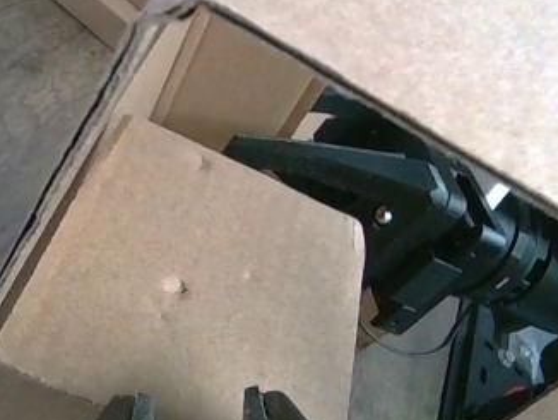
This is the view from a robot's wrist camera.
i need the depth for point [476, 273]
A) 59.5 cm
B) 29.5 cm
B)

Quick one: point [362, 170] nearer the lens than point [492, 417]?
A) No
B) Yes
B)

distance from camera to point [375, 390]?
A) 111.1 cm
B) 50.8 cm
B)

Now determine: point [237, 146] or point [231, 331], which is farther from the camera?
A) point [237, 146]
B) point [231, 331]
A)

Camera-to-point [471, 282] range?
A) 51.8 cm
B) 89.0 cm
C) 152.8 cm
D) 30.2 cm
D)

